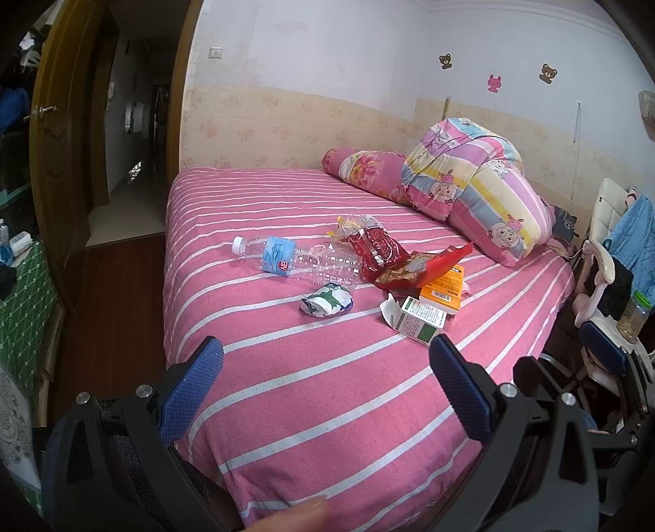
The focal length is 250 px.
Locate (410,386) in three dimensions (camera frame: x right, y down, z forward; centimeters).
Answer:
(10.3, 14.6, 27.1)

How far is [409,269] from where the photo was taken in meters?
0.439

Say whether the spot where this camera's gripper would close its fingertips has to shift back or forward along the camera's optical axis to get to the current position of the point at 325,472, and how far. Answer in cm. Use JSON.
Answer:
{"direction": "forward", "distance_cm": 4.8}

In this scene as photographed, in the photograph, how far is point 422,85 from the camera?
1.881m

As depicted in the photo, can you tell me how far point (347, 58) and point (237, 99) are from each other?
0.946 metres

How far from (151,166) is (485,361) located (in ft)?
14.743

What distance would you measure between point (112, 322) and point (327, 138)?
1887mm

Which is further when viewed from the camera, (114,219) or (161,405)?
(114,219)

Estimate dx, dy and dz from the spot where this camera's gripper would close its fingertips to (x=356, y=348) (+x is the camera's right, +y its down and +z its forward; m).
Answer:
(0.039, 0.069, 0.178)

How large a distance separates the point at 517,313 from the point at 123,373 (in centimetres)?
130.4

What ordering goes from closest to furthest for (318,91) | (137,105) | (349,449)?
1. (349,449)
2. (318,91)
3. (137,105)

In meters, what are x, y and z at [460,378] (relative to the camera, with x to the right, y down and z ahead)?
(0.049, 0.041, 0.076)

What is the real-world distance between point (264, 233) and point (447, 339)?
0.514m

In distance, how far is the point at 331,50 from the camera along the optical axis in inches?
54.70

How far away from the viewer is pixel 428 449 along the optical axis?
214 millimetres

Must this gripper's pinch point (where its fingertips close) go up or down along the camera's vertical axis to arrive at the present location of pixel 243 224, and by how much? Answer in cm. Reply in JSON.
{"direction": "up", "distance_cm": 13.6}

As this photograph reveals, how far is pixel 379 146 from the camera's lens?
209.0 cm

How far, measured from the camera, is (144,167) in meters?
3.007

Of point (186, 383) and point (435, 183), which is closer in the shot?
point (186, 383)

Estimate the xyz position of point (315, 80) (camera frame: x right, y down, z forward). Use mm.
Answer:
(-75, -1364, 1487)

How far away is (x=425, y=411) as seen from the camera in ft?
0.817

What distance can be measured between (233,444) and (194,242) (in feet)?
1.403

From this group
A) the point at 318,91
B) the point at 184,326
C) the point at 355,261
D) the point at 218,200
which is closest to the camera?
the point at 184,326

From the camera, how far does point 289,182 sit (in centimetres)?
107.2

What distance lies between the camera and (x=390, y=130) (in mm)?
2053

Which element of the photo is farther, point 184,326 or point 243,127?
point 243,127

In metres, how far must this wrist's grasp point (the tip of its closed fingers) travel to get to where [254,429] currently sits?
0.159
